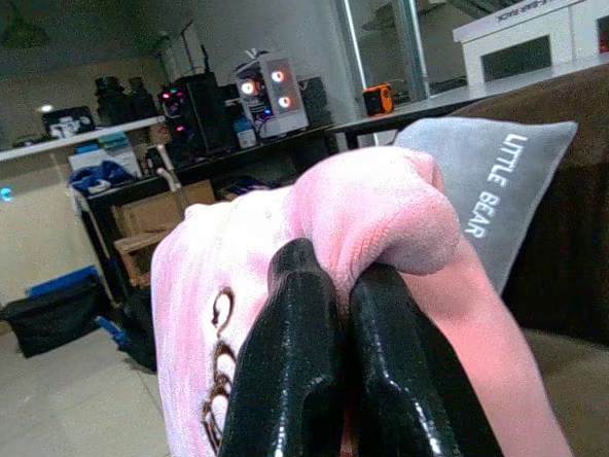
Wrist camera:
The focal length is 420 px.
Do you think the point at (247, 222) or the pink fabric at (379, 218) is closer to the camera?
The pink fabric at (379, 218)

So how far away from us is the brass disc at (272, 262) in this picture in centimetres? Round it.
Not found

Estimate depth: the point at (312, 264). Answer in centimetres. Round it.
Roughly 8 centimetres

